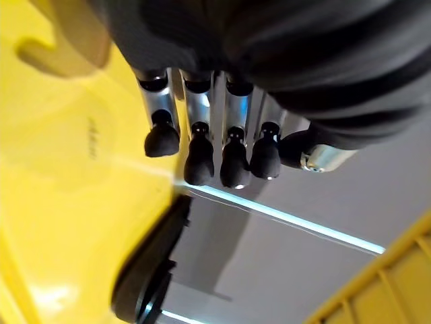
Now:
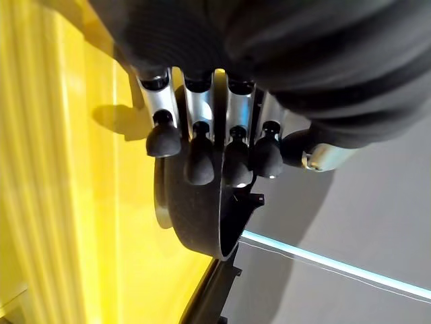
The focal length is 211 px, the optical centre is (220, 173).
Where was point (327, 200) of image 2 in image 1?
hidden
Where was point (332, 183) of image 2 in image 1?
hidden
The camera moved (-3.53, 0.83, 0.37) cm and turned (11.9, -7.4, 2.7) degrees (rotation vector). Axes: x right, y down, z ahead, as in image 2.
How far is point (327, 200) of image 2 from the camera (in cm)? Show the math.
Same point in image 1: hidden, so can't triangulate
Depth ≈ 75.3 cm
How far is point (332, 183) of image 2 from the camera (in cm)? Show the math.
Same point in image 1: hidden, so can't triangulate
Depth ≈ 72.5 cm
